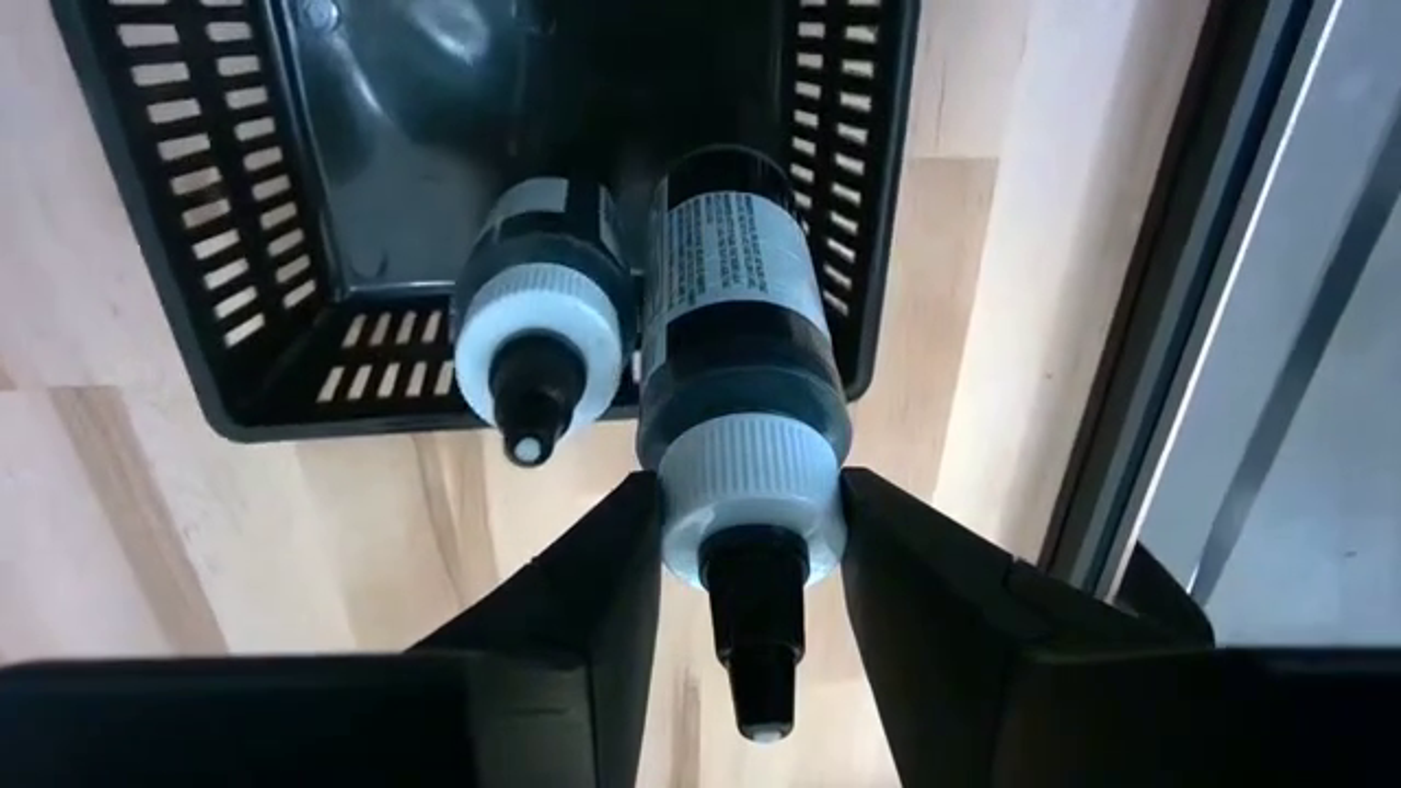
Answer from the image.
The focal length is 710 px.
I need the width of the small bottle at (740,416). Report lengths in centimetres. about 3.2 cm
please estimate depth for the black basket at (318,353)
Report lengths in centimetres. about 18.1 cm
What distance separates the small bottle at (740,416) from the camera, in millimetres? about 99 mm
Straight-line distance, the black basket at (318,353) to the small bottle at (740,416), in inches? about 5.2 in
